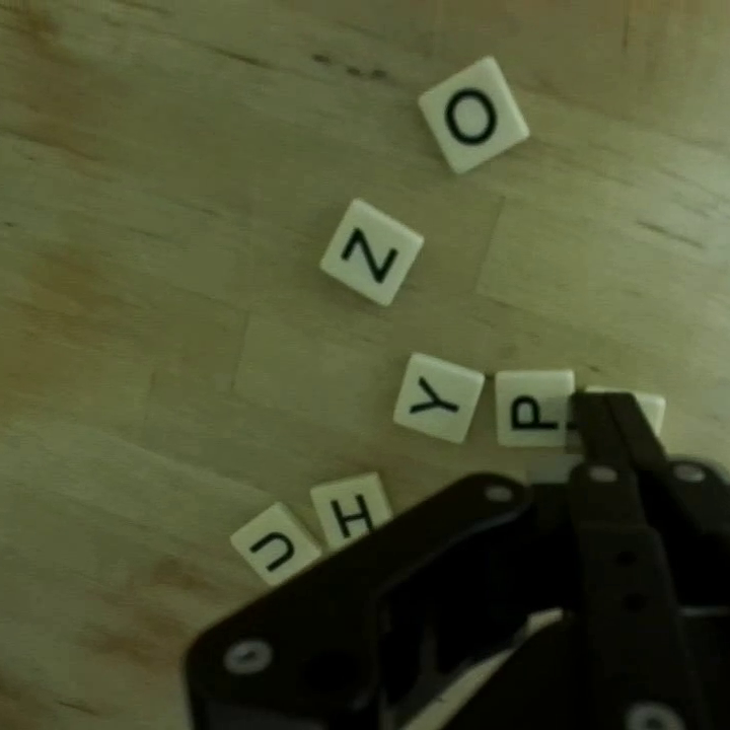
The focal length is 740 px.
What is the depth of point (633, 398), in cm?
16.2
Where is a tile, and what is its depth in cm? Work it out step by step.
Location: (469, 104)
Edges: (454, 76), (494, 156)
Apparent size = sqrt((494 - 454)^2 + (156 - 76)^2) = 89 px
Real size ≈ 1.9 cm
Depth = focal length * real size / apparent size = 740 * 1.9 / 89 = 15.8 cm
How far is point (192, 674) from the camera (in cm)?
8.1
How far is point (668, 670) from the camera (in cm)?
7.4
